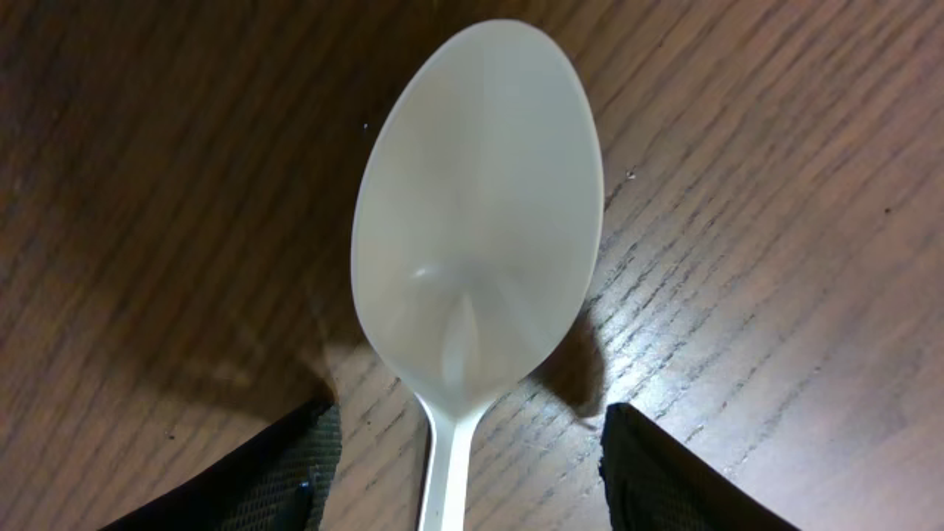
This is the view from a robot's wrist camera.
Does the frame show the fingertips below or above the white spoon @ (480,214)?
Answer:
below
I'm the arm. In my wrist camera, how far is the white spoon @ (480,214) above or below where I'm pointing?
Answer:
0.046 m up
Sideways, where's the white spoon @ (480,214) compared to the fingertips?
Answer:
0.002 m right
